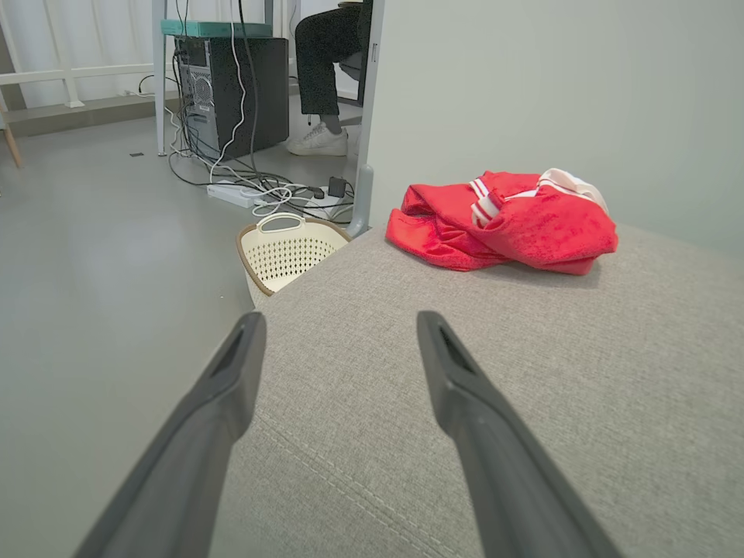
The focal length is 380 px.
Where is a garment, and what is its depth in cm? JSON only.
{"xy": [531, 219], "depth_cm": 29.6}
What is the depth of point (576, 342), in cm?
26.0
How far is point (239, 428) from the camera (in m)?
0.081
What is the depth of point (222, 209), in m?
1.256
